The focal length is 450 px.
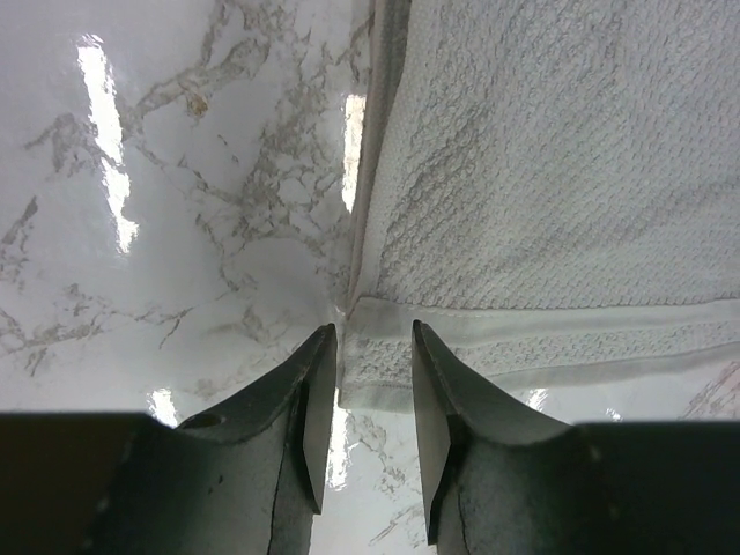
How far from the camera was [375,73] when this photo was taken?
121 mm

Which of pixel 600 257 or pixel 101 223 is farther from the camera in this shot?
pixel 600 257

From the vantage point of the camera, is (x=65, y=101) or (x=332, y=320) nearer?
(x=65, y=101)

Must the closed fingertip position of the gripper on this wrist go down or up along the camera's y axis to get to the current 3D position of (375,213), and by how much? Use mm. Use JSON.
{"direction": "up", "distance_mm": 39}

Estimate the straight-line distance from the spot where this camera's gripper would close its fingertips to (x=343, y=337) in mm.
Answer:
13

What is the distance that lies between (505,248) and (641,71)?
0.071 m

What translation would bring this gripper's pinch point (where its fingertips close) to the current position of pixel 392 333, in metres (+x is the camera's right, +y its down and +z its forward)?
(0.007, 0.001, 0.013)

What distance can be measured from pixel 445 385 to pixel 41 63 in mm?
111

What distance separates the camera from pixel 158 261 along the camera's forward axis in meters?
0.126

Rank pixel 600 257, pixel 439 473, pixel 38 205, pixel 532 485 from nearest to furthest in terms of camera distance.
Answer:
1. pixel 532 485
2. pixel 439 473
3. pixel 38 205
4. pixel 600 257

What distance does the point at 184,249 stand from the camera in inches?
4.99

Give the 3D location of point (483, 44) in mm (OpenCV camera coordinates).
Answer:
(30, -65, 125)

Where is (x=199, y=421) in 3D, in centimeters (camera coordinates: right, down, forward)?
(-2.9, 2.3, 7.4)

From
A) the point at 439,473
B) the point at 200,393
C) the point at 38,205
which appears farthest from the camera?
the point at 200,393

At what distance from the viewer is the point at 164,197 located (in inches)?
4.67

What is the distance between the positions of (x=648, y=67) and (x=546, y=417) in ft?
0.425

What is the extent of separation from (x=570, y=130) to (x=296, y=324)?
0.111 meters

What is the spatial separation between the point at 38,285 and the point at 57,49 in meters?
0.059

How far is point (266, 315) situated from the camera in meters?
0.145

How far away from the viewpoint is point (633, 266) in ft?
0.619

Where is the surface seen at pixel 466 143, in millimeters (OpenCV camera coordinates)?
(27, -41, 138)

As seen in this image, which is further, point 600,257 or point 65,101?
point 600,257

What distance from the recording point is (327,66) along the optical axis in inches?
4.58

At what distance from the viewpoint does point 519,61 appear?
0.131m

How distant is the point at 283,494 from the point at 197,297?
0.079m

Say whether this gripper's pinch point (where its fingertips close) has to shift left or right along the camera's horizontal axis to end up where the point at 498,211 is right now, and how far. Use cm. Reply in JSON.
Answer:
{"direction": "right", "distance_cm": 4.3}

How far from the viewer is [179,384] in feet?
0.482
